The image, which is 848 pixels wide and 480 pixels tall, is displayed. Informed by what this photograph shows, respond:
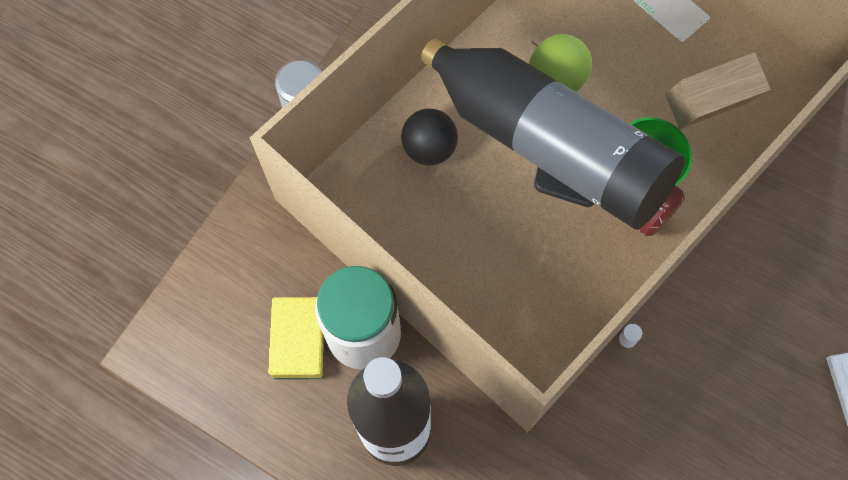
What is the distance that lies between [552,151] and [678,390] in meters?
0.308

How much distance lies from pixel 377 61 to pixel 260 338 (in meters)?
0.339

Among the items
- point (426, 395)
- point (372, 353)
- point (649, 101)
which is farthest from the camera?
point (649, 101)

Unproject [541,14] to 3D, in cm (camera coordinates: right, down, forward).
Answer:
(14.9, -28.7, 122.5)

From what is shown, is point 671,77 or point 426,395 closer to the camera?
point 426,395

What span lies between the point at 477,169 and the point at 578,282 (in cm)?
18.1

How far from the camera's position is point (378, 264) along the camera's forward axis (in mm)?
977

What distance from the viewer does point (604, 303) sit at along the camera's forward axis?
43.22 inches

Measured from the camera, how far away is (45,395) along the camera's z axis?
177.5 centimetres

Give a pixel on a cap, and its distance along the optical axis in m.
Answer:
(630, 335), 1.057 m

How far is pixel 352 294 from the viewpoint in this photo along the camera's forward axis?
96.6cm

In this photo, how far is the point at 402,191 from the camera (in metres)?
1.146

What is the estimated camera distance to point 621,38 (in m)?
1.212

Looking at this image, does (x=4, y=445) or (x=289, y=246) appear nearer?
(x=289, y=246)

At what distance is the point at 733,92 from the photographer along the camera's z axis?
1015 millimetres

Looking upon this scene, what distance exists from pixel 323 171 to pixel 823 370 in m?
0.615

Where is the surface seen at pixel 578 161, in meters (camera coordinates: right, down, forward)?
(0.156, -0.079, 0.973)

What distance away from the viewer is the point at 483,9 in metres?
1.221

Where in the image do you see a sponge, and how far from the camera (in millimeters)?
(295, 339), 1059 millimeters
